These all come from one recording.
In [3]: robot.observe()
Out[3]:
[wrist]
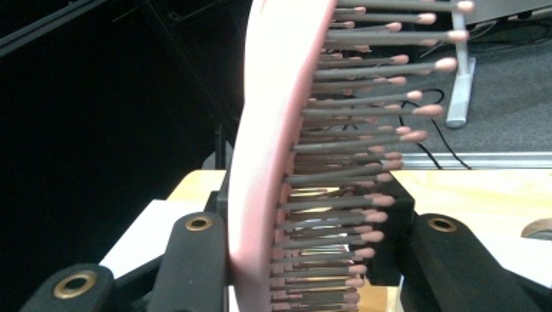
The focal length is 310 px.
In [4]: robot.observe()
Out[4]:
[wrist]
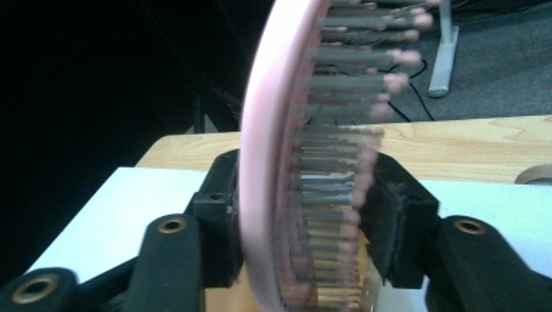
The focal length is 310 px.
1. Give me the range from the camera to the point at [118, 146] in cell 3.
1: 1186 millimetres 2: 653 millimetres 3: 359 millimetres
1
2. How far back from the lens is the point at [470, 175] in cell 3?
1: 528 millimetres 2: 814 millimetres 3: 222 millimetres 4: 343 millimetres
4
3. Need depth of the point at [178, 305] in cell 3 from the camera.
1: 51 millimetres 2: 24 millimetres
1
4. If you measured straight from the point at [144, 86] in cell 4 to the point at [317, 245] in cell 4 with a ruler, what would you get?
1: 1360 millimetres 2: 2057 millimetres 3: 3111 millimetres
1
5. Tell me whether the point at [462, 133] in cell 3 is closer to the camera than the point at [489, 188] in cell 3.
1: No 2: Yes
1
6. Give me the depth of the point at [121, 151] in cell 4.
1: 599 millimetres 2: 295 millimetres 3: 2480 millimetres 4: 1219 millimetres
4
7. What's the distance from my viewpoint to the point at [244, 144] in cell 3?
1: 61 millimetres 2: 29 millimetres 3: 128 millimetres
1
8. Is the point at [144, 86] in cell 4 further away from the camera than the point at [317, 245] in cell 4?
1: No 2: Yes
2
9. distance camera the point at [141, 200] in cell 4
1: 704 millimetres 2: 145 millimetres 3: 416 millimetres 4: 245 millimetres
3
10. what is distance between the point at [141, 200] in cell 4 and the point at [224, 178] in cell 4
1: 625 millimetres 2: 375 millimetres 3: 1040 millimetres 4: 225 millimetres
2
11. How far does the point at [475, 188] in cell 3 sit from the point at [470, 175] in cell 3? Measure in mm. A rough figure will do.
19 millimetres
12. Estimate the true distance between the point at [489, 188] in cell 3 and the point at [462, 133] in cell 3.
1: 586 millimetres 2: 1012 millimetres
2
